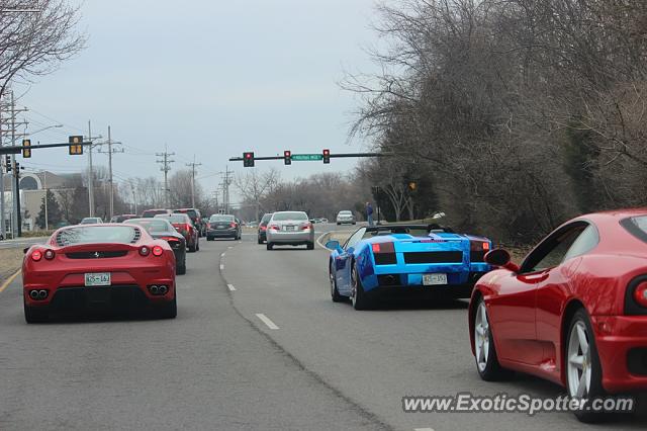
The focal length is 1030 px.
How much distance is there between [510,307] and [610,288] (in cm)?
179

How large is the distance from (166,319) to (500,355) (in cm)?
740

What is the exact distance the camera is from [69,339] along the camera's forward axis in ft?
40.4

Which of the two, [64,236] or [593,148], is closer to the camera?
[64,236]

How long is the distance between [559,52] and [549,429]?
21.9 meters

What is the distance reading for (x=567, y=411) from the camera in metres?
7.12

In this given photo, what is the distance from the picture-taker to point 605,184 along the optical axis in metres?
21.6

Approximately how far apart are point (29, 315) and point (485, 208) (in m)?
17.9

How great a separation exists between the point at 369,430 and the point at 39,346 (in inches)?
238

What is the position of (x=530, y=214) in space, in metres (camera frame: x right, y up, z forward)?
(5.72, 0.01, 28.44)

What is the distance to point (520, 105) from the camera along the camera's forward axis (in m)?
27.6

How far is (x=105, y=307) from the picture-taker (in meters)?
14.2

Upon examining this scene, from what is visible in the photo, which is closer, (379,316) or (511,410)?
(511,410)

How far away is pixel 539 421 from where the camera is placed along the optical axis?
22.7ft

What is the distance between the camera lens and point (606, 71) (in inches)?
958

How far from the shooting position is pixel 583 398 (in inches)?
256

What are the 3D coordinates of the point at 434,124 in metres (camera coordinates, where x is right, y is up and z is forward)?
(3.61, 2.95, 33.50)

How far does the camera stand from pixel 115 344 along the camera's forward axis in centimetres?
1176

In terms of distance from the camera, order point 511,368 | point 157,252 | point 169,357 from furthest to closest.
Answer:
point 157,252 > point 169,357 > point 511,368

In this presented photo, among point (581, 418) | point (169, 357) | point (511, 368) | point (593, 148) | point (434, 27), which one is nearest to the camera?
point (581, 418)

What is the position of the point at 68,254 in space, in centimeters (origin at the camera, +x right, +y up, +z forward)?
(-340, -52, 1370)

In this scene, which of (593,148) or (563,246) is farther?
(593,148)

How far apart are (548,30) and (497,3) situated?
279cm
